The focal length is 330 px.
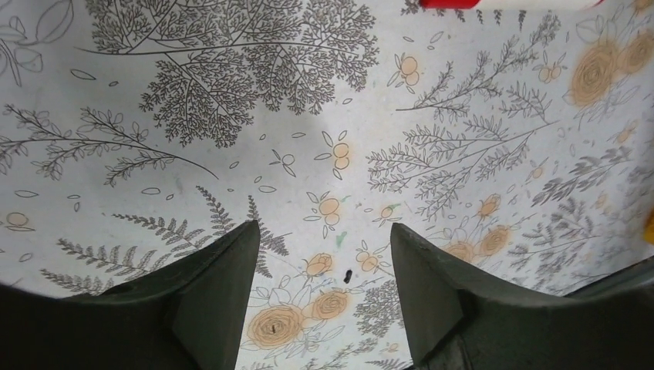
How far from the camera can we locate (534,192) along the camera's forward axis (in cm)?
26.7

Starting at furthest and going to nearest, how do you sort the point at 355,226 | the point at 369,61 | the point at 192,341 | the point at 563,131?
1. the point at 563,131
2. the point at 355,226
3. the point at 369,61
4. the point at 192,341

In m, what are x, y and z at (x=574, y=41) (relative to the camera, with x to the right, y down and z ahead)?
(0.163, -0.098, 0.218)

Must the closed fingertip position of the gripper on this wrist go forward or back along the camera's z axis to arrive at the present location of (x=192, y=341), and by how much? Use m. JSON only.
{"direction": "back", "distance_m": 0.071}

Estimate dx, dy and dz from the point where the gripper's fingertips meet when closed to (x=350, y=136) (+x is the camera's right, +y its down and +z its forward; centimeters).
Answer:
(1.5, -4.9, 4.4)

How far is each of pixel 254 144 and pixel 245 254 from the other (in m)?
0.072

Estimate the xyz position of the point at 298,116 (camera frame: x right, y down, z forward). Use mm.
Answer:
(-16, -39, 178)

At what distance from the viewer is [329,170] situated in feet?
0.650

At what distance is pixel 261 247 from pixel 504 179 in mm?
186

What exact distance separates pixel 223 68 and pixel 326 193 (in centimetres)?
9.0

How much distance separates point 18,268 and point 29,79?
0.095m

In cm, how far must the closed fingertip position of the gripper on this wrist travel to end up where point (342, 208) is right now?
6.4

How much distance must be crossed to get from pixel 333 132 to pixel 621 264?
0.384 m

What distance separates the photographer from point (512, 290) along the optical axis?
7.6cm

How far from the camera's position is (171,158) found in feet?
0.545

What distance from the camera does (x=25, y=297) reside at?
3.9cm

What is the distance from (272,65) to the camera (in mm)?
164

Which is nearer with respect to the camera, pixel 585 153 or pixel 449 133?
pixel 449 133

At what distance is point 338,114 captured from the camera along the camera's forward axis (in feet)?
0.609

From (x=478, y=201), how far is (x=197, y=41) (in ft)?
0.705

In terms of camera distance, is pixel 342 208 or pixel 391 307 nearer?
pixel 342 208

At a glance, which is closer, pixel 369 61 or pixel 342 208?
pixel 369 61

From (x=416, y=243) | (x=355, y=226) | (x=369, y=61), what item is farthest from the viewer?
(x=355, y=226)

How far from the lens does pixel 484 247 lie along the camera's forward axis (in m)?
0.275

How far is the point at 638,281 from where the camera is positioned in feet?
1.287

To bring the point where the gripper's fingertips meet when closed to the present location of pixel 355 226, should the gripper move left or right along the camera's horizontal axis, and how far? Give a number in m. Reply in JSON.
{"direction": "right", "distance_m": 0.020}

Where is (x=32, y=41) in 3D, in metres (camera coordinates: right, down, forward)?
(-0.118, -0.059, 0.131)
